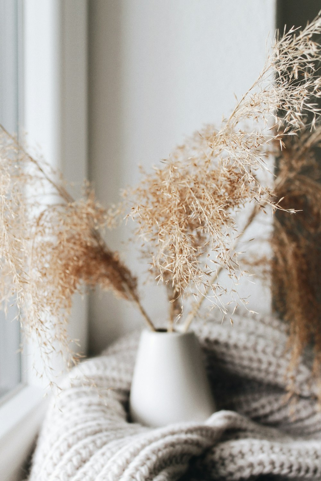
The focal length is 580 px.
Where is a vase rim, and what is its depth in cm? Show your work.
Location: (168, 333)
Edges: (143, 331), (194, 333)
Span in pixels = √((194 - 143)² + (333 - 331)²) = 51 px
True span ≈ 7.2 cm
Distance = focal length · true span / span in pixels = 580 · 7.2 / 51 = 81.9 cm
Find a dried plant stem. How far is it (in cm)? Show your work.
Location: (215, 275)
Edges: (183, 331), (257, 205)
Span in pixels = √((257 - 183)² + (331 - 205)²) = 146 px
True span ≈ 19.5 cm
Distance = focal length · true span / span in pixels = 580 · 19.5 / 146 = 77.5 cm
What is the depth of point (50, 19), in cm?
87.7
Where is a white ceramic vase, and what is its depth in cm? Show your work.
Location: (169, 380)
Edges: (167, 332), (171, 423)
Span in pixels = √((171 - 167)² + (423 - 332)²) = 91 px
True span ≈ 12.5 cm
Distance = focal length · true span / span in pixels = 580 · 12.5 / 91 = 79.7 cm
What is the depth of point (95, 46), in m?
1.03
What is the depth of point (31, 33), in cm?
88.7
